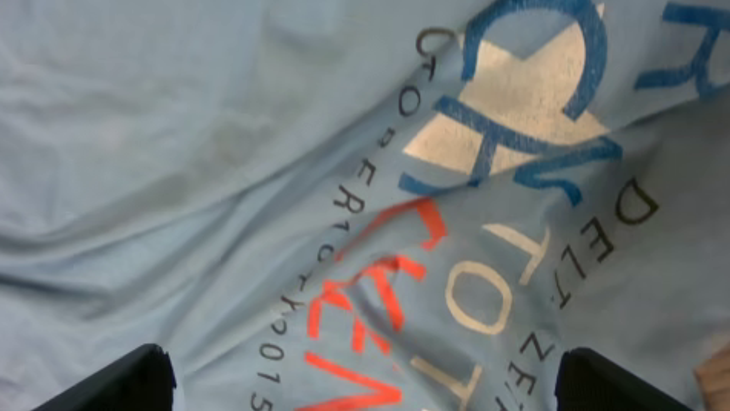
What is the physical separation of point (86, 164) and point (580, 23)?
287 mm

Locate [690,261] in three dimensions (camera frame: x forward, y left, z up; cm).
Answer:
(15.8, -10.4, -1.8)

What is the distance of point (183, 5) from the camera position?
0.25 m

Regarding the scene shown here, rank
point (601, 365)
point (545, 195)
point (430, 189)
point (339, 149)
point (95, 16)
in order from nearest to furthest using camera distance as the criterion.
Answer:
point (601, 365), point (545, 195), point (430, 189), point (339, 149), point (95, 16)

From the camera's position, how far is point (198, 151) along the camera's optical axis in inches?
10.67

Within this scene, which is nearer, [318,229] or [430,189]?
[430,189]

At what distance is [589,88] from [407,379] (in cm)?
16.5

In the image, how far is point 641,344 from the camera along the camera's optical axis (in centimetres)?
19.6

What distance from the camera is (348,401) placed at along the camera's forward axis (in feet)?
0.89

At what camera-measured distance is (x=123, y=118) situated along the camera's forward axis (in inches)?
11.30

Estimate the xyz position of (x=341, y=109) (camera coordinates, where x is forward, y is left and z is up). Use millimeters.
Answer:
(232, 11, 45)

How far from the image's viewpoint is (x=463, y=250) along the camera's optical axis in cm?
22.6

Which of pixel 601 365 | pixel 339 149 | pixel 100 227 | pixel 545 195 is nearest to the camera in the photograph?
pixel 601 365

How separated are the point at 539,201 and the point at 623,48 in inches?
2.55

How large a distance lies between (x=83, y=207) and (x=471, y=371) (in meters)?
0.26

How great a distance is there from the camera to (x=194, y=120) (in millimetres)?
268

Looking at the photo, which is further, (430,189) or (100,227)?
(100,227)

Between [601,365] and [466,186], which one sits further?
[466,186]

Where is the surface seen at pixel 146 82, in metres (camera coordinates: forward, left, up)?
(0.274, 0.122, 0.069)

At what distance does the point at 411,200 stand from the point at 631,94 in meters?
0.10

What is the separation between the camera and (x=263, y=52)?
24.1cm

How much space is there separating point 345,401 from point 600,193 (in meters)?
0.17

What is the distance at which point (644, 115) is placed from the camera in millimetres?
154
